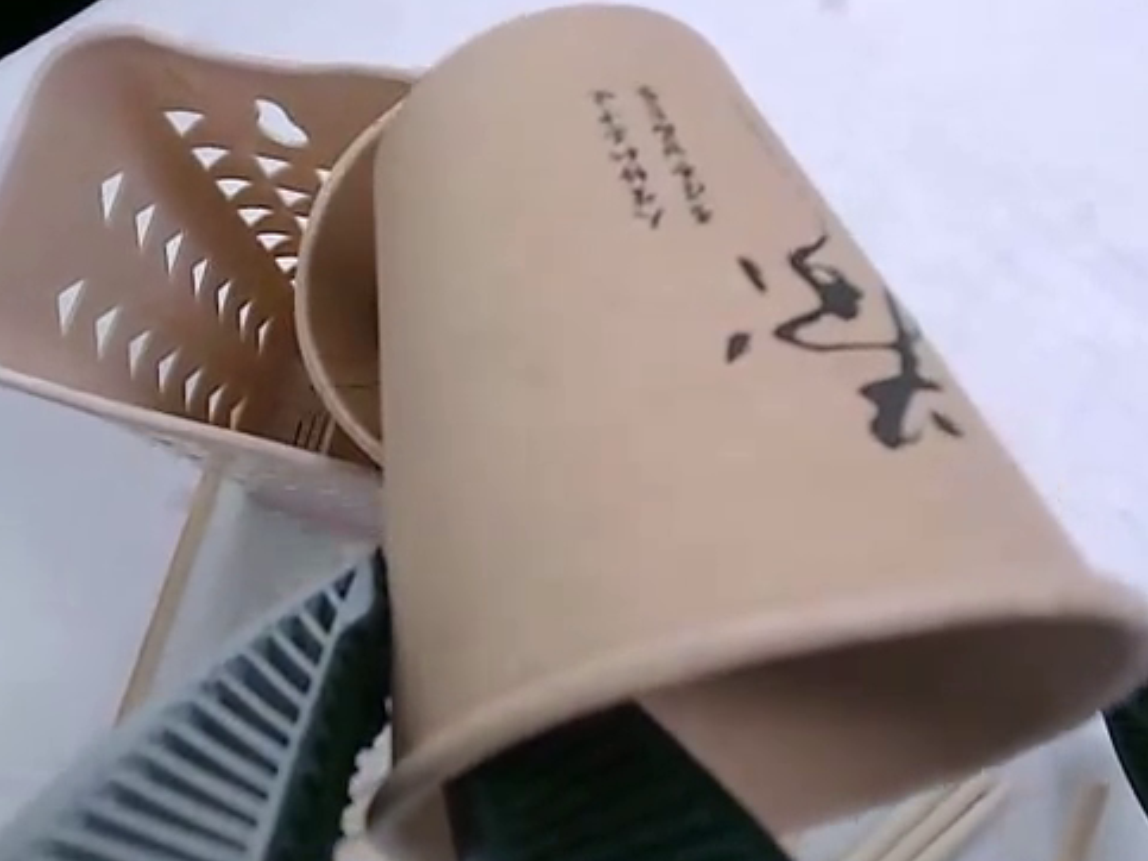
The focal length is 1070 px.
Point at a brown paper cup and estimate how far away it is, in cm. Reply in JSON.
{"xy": [695, 481], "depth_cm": 9.3}
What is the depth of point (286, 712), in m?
0.102
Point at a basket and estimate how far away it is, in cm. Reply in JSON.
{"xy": [124, 269], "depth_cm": 25.5}
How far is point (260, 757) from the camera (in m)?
0.096
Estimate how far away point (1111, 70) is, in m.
0.344
